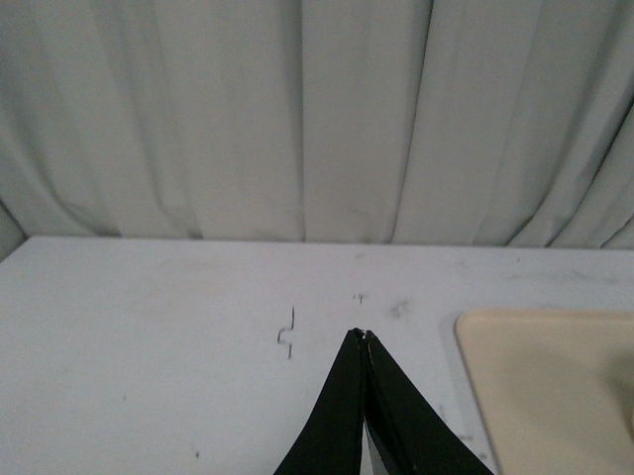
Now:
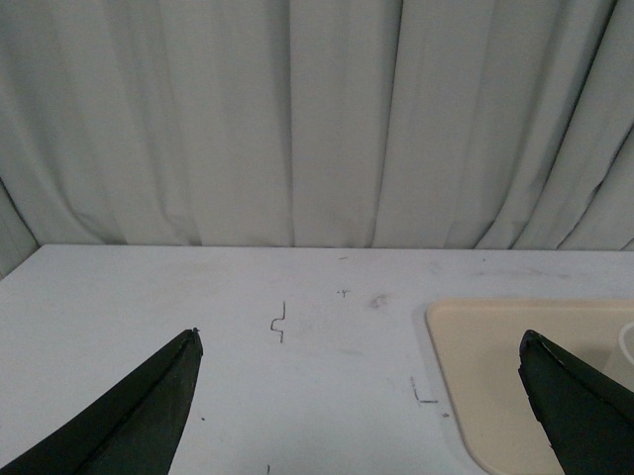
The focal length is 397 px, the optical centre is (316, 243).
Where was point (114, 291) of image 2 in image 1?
[104, 292]
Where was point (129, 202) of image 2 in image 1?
[120, 191]
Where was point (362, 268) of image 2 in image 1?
[380, 268]
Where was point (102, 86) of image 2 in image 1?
[82, 58]
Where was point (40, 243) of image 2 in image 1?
[27, 235]
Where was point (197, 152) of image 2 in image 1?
[195, 137]
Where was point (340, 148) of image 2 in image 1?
[359, 133]
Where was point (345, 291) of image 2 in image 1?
[361, 296]
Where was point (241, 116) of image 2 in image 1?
[244, 94]
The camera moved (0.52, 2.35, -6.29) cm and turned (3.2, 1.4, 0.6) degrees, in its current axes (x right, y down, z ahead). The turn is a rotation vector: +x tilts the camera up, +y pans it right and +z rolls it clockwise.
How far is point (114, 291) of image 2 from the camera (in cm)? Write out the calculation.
In image 1: (104, 292)
Lens distortion: small
With the camera's turn undone = (104, 292) rotated by (-3.2, -1.4, -0.6) degrees = (90, 318)
Shift in y = 318 - 291 = 27 px
Pixels from centre = 318 - 243 = 75 px
Depth = (focal length × move down - pixels from centre × move ahead) / shift = (397 × 2.35 - 75 × (-6.29)) / 27 = (932.95 - (-471.75)) / 27 = 1404.7 / 27 = 52.0 cm
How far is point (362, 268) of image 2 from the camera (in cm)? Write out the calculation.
In image 1: (380, 268)
Lens distortion: small
With the camera's turn undone = (380, 268) rotated by (-3.2, -1.4, -0.6) degrees = (371, 290)
Shift in y = 290 - 268 = 22 px
Pixels from centre = 290 - 243 = 47 px
Depth = (focal length × move down - pixels from centre × move ahead) / shift = (397 × 2.35 - 47 × (-6.29)) / 22 = (932.95 - (-295.63)) / 22 = 1228.58 / 22 = 55.8 cm
